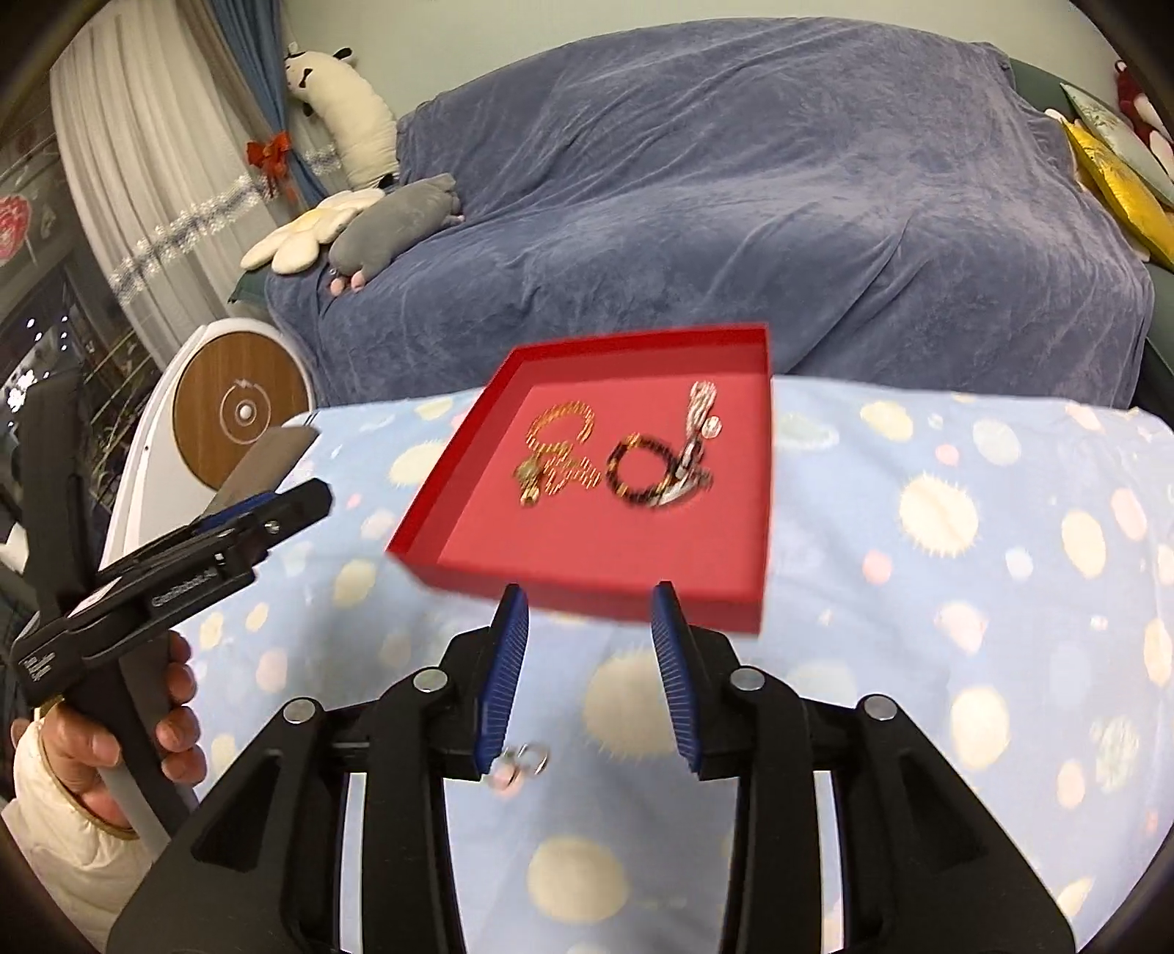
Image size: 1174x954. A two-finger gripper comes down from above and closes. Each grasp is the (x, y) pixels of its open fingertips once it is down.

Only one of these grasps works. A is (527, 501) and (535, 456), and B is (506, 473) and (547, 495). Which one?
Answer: B

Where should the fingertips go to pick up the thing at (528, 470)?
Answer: [[508, 471], [555, 484]]

